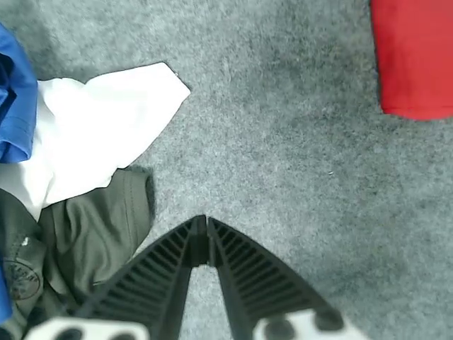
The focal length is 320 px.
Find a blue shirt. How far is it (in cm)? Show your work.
Position in the image: (15, 98)
Endpoints: (19, 44), (19, 161)
Size in pixels = 161 - 44 = 117 px
Real size ≈ 8.0 cm
Depth = focal length × real size / size in pixels = 320 × 8.0 / 117 = 21.9 cm
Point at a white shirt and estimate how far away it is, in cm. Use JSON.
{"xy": [92, 134], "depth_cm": 23.1}
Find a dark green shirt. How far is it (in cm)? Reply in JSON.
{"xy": [92, 233], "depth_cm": 24.3}
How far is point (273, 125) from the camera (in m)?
0.24
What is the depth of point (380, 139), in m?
0.23
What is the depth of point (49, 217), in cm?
22.9
